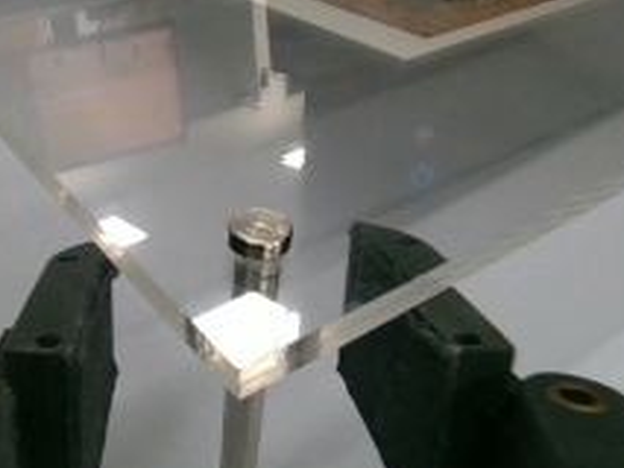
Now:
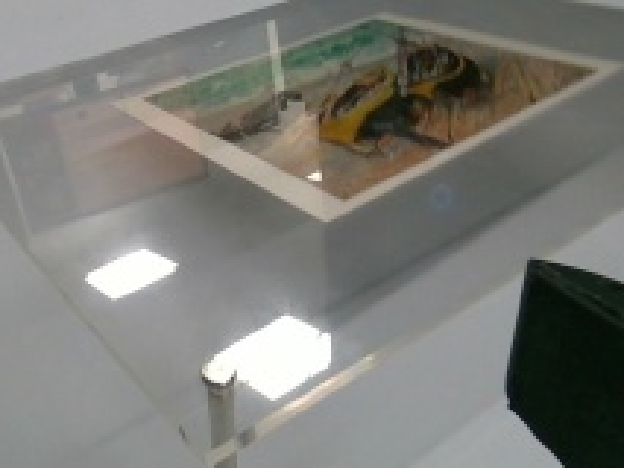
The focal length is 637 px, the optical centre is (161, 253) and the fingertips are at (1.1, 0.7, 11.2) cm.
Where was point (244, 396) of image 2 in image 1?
[297, 285]
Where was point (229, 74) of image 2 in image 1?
out of view
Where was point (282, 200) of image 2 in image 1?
[336, 33]
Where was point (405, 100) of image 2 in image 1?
out of view
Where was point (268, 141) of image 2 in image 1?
out of view
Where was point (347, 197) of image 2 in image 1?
[430, 35]
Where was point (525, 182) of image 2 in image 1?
out of view
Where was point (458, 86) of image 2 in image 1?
out of view
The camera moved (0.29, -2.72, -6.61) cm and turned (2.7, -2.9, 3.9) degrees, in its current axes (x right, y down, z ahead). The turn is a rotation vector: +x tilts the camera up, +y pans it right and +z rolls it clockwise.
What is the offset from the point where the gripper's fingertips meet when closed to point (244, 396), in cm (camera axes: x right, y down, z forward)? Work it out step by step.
In image 1: (297, 285)
Lens distortion: small
Corrected for the turn = (297, 285) rotated by (-2.7, 2.9, -3.9) degrees = (335, 305)
Parallax in x = 335 − 244 = 91 px
Pixels from centre = 335 − 161 = 174 px
Depth = (focal length × move right − pixels from centre × move ahead) / parallax = (637 × 0.29 − 174 × (-6.61)) / 91 = (184.73 − (-1150.14)) / 91 = 1334.87 / 91 = 14.7 cm
Right of the camera = (x − centre x) × depth / focal length = (244 − 161) × 14.7 / 637 = 1.9 cm
Down from the camera = (y − centre y) × depth / focal length = (396 − 253) × 14.7 / 637 = 3.3 cm
Offset = (right, down, depth) − fingertips = (1.9, 3.3, 14.7) − (1.1, 0.7, 11.2) = (0.8, 2.6, 3.5) cm
Between the fingers? no
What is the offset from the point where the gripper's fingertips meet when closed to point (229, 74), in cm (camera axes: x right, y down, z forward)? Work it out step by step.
In image 1: out of view, so can't triangulate
Depth ≈ 29.8 cm
Right of the camera = (x − centre x) × depth / focal length = (229 − 161) × 29.8 / 637 = 3.2 cm
Down from the camera = (y − centre y) × depth / focal length = (74 − 253) × 29.8 / 637 = -8.4 cm
Offset = (right, down, depth) − fingertips = (3.2, -8.4, 29.8) − (1.1, 0.7, 11.2) = (2.1, -9.1, 18.6) cm
Between the fingers? no
